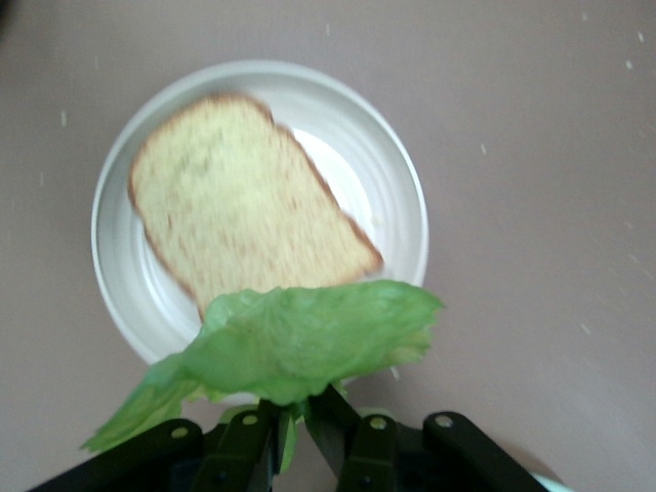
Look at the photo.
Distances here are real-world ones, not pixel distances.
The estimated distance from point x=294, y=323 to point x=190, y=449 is 5.5 centimeters.
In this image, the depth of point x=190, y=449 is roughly 10.6 centimeters.
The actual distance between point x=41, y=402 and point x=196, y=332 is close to 12.2 centimeters.
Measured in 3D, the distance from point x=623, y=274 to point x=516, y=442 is 13.0 centimeters.
